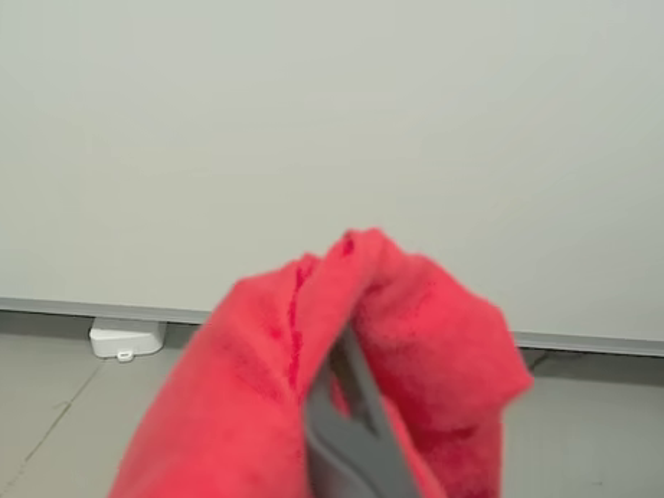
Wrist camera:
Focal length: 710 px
How much distance separates the camera from pixel [618, 2] (m)? Answer: Roughly 0.581 meters from the viewpoint.
Estimate how far from the lens pixel [650, 45] is. Answer in m. Answer: Close to 0.594 meters.
What is the depth value of pixel [33, 69] (m)? Answer: The camera is 0.715 meters from pixel [33, 69].
What distance is pixel [249, 215] from the camera at (m)? Answer: 0.762 meters from the camera.
In this picture, how far from the camera is pixel [586, 385] (m)? Answer: 0.808 meters.
